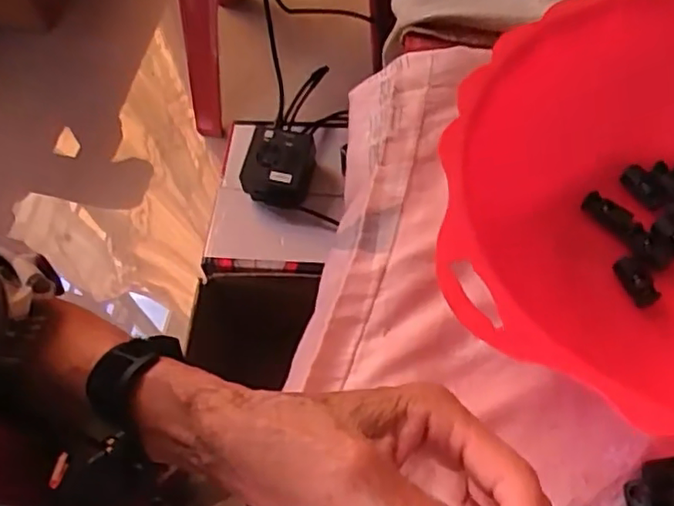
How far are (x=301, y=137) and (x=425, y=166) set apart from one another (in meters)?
0.39

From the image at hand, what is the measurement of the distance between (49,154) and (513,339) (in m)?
1.50

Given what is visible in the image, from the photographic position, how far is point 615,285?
32.6 centimetres

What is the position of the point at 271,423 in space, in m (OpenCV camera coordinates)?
(-0.024, 0.063, 0.226)

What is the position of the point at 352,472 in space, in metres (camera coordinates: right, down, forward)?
(0.005, 0.073, 0.200)

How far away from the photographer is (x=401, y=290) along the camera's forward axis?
0.34 meters

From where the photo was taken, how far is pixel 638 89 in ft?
1.16

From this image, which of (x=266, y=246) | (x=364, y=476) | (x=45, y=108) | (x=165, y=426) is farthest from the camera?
(x=45, y=108)

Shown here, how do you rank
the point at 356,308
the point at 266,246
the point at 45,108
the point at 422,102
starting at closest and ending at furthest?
1. the point at 356,308
2. the point at 422,102
3. the point at 266,246
4. the point at 45,108

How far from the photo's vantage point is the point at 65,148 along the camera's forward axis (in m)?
1.52

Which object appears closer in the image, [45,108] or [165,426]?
[165,426]

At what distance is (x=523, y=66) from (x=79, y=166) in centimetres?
147.3

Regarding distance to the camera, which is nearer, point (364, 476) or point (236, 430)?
point (364, 476)

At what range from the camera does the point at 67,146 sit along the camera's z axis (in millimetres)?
1510

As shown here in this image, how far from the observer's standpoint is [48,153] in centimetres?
150.6

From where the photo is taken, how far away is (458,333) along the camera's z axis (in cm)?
32.2

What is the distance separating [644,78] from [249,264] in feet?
1.55

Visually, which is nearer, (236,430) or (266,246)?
(236,430)

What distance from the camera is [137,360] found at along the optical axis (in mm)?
303

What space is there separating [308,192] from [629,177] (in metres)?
0.45

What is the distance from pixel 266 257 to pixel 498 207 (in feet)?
1.39

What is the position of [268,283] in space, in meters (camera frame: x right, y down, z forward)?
(-0.078, 0.036, 0.707)

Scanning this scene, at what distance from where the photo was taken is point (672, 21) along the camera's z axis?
13.27 inches
